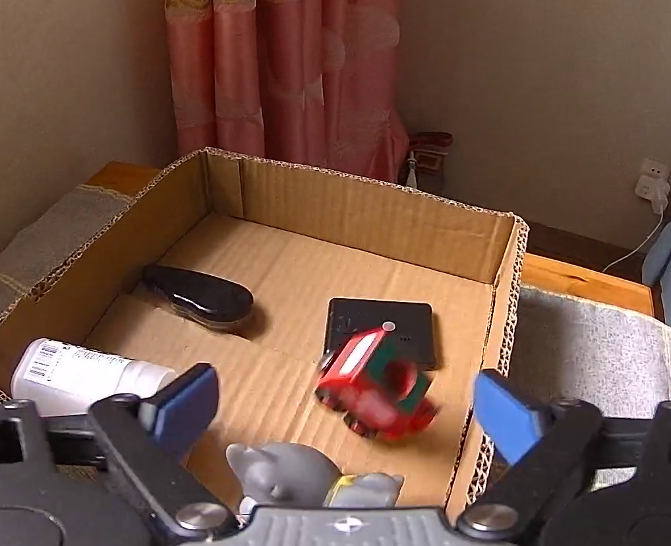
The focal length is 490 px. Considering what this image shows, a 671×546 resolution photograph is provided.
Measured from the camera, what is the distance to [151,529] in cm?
5.5

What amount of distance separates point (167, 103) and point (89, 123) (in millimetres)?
144

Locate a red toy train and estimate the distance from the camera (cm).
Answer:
(375, 392), 22.2 cm

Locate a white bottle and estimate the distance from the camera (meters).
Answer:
(85, 379), 0.203 meters

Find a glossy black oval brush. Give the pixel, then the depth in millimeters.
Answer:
(200, 300), 309 millimeters

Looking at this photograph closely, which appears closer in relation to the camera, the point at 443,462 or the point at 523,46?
the point at 443,462

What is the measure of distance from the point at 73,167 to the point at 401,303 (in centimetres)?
39.5

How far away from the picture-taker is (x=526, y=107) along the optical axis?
1057 millimetres

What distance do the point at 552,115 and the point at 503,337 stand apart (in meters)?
1.006

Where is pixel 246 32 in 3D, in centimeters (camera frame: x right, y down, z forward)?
(-9.9, -26.2, 48.5)

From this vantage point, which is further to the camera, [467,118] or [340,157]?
[467,118]

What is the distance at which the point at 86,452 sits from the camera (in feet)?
0.267

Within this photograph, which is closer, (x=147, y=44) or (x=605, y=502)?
(x=605, y=502)

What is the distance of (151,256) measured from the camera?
34.5 cm

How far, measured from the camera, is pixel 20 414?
3.05 inches

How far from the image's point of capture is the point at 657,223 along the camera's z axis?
3.549ft

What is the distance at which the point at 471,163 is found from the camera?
1.203 m

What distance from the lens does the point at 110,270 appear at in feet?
0.990

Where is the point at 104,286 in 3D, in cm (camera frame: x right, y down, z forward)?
(-15.4, 1.0, 30.1)

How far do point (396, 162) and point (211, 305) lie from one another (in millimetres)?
798
